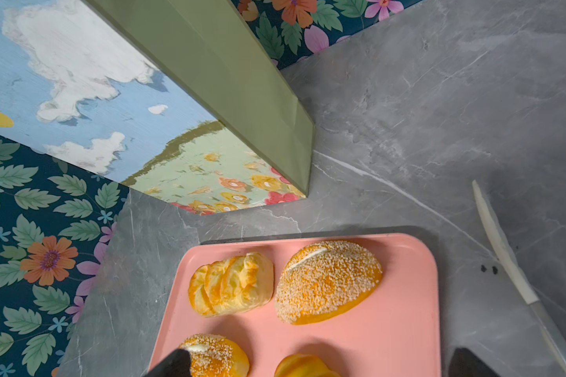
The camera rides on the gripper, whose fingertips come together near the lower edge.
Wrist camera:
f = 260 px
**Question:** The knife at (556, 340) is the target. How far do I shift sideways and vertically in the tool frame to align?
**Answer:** 156 mm to the right, then 61 mm down.

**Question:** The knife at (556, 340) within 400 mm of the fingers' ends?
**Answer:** Yes.

